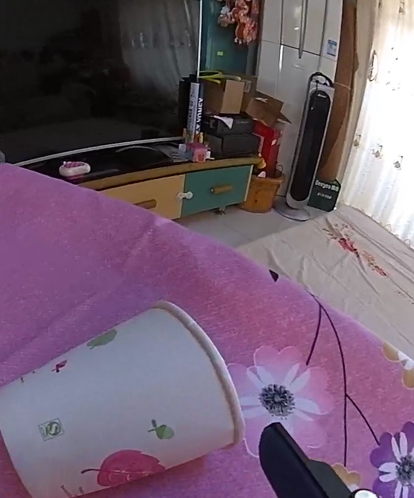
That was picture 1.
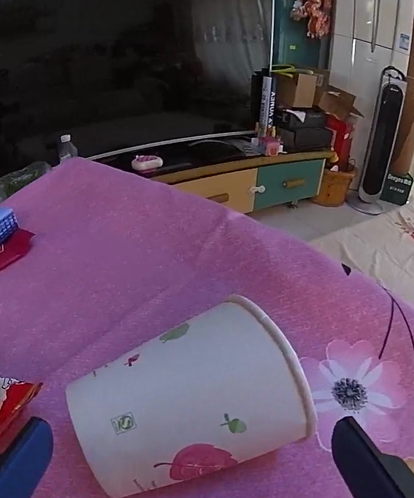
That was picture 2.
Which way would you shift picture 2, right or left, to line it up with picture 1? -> Left
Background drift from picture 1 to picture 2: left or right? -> Right
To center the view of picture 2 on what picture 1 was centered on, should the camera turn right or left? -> Right
